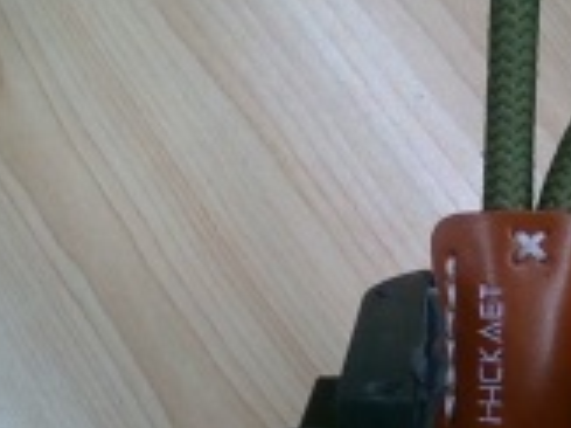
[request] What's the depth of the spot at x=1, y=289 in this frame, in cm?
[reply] approx. 24.7cm
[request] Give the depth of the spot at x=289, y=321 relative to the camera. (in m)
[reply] approx. 0.228m
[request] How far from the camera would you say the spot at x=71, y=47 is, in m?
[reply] approx. 0.268m
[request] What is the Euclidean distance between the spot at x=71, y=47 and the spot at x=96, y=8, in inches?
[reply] approx. 0.6in
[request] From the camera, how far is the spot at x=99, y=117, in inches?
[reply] approx. 10.2in
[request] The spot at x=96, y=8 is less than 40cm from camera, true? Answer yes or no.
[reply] yes
